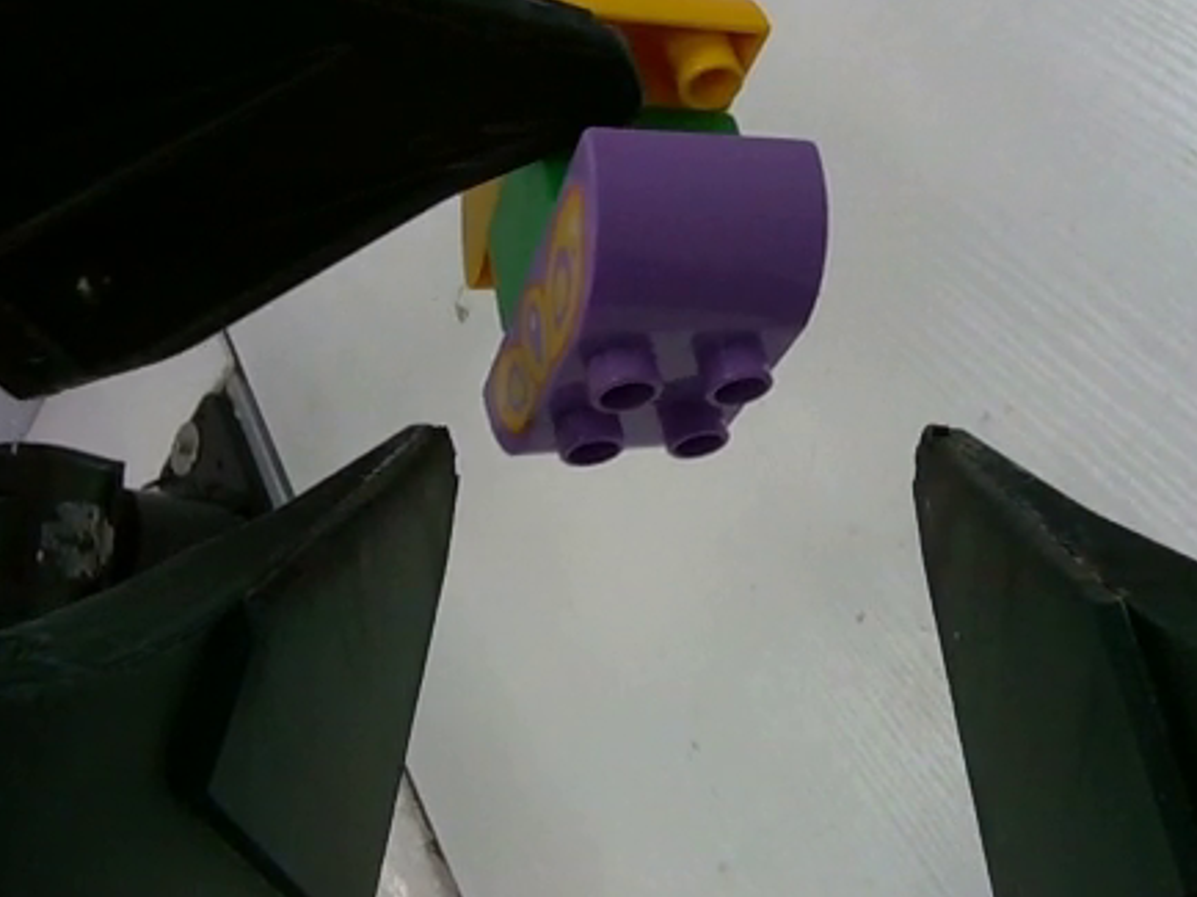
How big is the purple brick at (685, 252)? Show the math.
Actual size: about 4.8 cm
Endpoints: (605, 459), (730, 137)
Size in pixels = sqrt((730 - 605)^2 + (459 - 137)^2) = 345 px
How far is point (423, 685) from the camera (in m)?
0.43
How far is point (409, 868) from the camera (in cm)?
41.4
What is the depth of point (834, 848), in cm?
30.2
